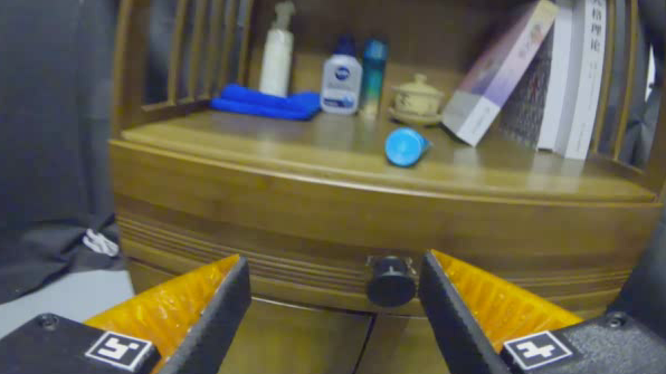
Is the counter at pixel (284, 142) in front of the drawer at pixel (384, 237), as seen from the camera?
No

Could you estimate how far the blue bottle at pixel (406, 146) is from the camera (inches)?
Approximately 11.7 in

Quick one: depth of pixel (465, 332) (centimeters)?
Approximately 9.7 cm

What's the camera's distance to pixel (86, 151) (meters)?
Approximately 0.960 m

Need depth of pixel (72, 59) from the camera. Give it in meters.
Approximately 0.801 m

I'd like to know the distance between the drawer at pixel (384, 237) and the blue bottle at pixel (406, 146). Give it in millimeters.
Approximately 89 mm

